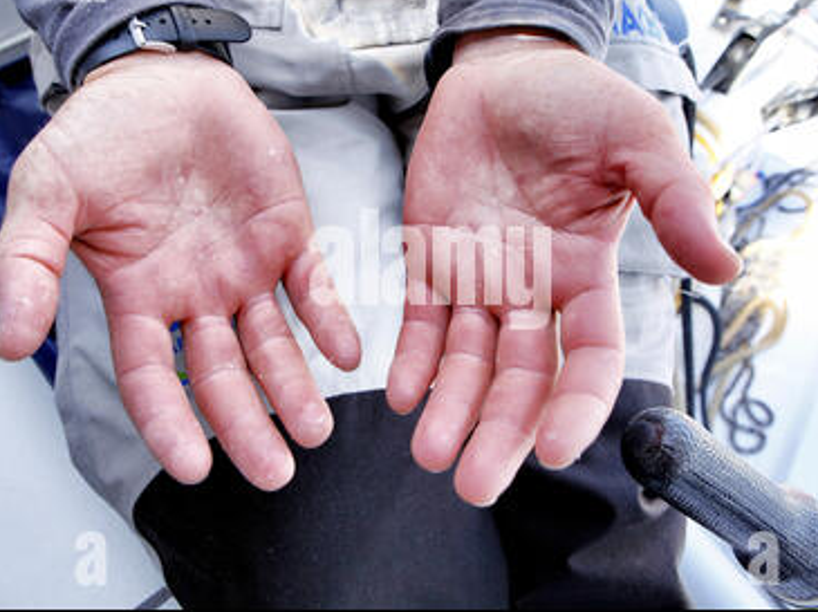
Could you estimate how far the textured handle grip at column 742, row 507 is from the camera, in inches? about 9.5 in
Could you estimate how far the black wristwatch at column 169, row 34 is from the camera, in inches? about 11.9 in
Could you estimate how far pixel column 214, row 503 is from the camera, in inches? about 11.6 in
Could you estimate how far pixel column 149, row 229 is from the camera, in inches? about 10.9 in
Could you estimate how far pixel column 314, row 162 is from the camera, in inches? about 13.1 in
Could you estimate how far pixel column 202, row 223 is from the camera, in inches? about 11.5 in
